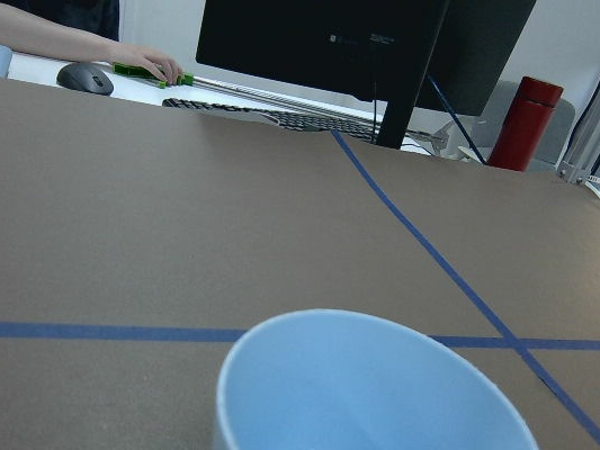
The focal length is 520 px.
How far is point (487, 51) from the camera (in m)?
0.82
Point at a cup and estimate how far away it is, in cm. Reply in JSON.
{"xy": [357, 430], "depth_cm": 17.5}
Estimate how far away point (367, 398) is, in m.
0.17
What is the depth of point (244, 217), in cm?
38.5
